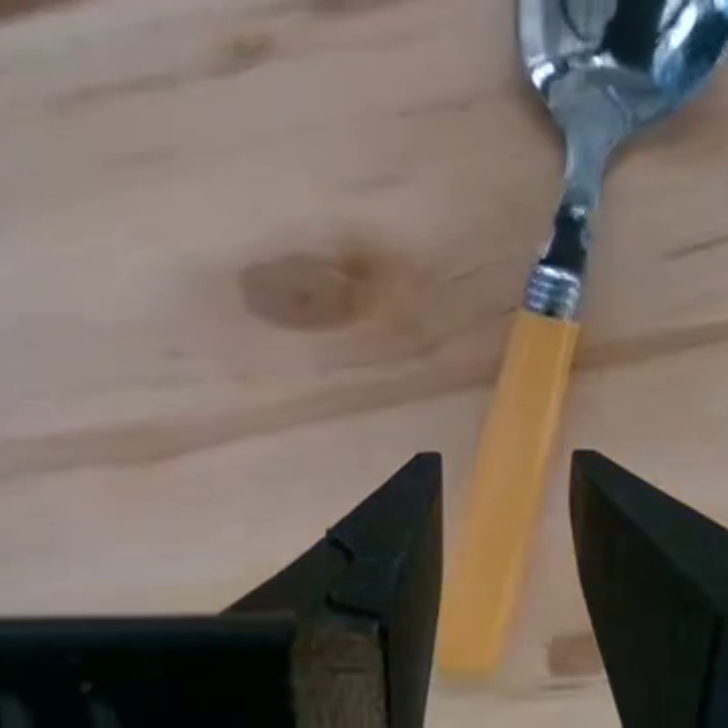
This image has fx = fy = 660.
Q: How far ahead, along the approach direction, is the spoon near (621,57) from the gripper fingers (cm)?
A: 4.0 centimeters.
Q: To point directly at the spoon near (621,57), which way does the arm need to shift in the wrist camera view, upward or downward?
A: Up.
Q: My fingers vs the spoon near (621,57): how far apart, left to right (cm)?
A: 2.2 centimeters right.
